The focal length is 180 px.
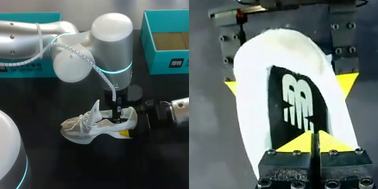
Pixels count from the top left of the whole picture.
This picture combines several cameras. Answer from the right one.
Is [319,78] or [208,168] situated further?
[208,168]

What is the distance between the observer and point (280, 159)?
9.4cm

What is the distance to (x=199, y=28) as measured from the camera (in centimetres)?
21.7

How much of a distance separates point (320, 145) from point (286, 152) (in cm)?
2.0

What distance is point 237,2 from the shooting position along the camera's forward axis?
0.484 ft

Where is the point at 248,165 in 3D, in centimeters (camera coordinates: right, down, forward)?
(-4.8, 9.2, 22.1)

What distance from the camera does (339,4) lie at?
0.12m

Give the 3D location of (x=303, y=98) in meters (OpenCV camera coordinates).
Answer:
(0.018, 0.004, 0.168)

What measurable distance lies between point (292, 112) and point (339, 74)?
0.06 metres

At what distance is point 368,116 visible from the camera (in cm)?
19.7

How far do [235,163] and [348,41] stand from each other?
19.8 centimetres

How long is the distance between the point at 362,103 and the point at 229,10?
0.17m

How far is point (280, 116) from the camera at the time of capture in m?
0.17

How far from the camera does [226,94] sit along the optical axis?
21.7 centimetres

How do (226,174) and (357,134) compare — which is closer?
(357,134)

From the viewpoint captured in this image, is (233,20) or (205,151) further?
(205,151)

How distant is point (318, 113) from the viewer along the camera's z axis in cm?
16.7

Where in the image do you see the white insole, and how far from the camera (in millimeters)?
(292, 110), 172 millimeters
